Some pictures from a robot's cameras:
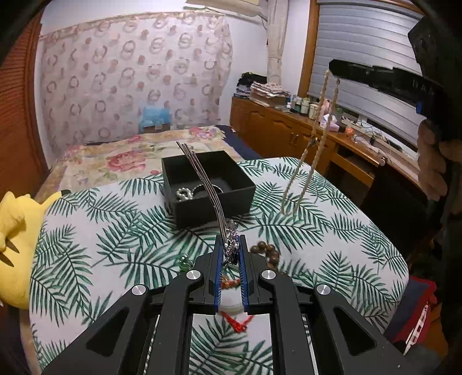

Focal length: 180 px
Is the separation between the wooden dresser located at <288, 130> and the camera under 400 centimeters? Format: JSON {"value": true}
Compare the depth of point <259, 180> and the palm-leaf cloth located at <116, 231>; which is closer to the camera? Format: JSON {"value": "palm-leaf cloth located at <116, 231>"}
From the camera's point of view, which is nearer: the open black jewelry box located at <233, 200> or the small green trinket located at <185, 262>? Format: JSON {"value": "small green trinket"}
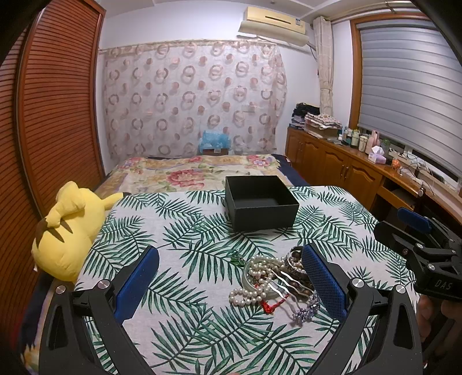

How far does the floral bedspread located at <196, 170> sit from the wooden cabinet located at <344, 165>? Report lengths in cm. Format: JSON {"value_cm": 125}
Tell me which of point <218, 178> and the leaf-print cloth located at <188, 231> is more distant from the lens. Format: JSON {"value": "point <218, 178>"}
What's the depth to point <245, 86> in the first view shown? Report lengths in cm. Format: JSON {"value_cm": 185}
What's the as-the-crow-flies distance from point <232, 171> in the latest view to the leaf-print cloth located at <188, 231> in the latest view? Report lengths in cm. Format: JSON {"value_cm": 102}
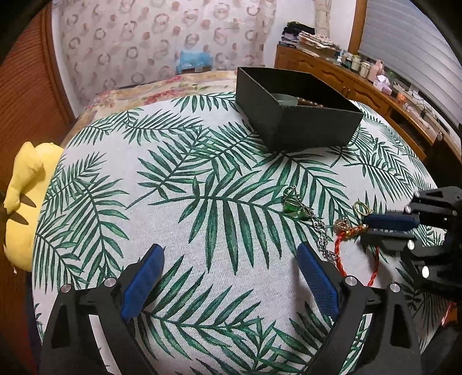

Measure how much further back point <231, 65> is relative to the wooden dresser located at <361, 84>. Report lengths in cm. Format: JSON {"value_cm": 76}
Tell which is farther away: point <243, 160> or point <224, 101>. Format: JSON {"value": "point <224, 101>"}
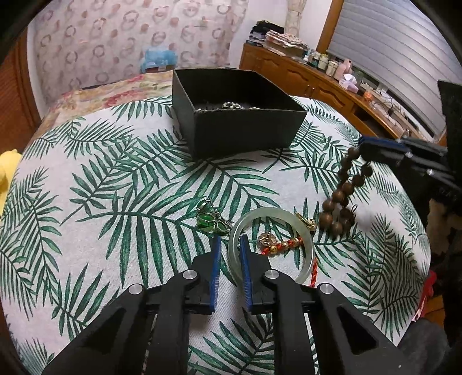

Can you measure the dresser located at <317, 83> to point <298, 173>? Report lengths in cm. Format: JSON {"value_cm": 134}
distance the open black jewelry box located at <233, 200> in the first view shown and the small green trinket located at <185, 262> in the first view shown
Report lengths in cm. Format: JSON {"value_cm": 12}
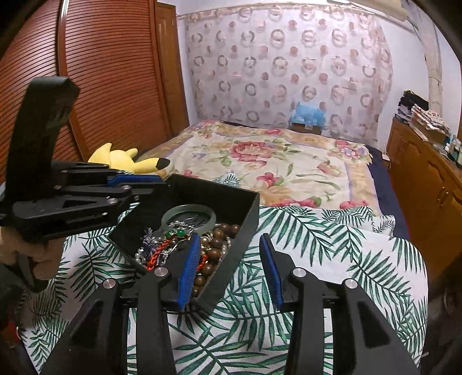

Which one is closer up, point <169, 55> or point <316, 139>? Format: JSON {"value": "point <316, 139>"}
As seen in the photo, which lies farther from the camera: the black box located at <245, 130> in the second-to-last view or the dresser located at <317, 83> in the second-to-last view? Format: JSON {"value": "dresser"}
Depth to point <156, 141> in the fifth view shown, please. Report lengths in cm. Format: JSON {"value_cm": 119}
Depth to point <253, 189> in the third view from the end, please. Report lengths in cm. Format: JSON {"value_cm": 15}
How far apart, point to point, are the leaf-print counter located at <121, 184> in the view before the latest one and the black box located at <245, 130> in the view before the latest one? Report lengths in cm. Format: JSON {"value_cm": 13}
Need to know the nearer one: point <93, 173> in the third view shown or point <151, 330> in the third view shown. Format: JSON {"value": "point <151, 330> in the third view shown"}
